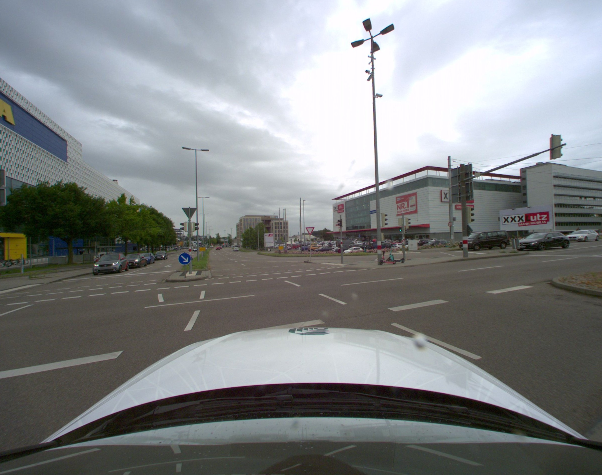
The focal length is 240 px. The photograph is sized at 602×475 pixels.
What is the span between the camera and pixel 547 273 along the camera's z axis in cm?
815

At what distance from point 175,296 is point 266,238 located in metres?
70.5

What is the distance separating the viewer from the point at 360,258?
2467cm

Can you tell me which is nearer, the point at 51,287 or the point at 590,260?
the point at 590,260

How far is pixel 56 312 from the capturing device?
271 inches

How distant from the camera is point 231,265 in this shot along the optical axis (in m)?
22.9

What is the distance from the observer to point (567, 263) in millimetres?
10449

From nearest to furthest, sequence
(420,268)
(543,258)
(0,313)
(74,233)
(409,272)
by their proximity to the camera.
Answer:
(0,313) < (409,272) < (420,268) < (543,258) < (74,233)

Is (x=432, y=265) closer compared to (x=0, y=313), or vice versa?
(x=0, y=313)

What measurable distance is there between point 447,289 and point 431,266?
6208 mm

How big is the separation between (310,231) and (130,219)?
48018mm

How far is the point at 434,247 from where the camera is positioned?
33.4 meters

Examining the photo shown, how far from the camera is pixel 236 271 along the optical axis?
16.2 m

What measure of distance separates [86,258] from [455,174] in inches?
1925

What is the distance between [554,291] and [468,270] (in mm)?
4685

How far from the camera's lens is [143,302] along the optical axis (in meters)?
7.62

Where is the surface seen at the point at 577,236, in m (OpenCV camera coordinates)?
(33.69, -0.15, 28.84)

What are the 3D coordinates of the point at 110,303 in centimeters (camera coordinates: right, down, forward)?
(-588, 202, 762)

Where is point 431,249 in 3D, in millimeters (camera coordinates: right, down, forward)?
(17027, 1503, 31313)

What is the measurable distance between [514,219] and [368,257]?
1593 inches

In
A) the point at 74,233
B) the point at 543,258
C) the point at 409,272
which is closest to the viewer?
the point at 409,272

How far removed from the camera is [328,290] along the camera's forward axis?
754 cm

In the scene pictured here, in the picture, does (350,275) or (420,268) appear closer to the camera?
(350,275)
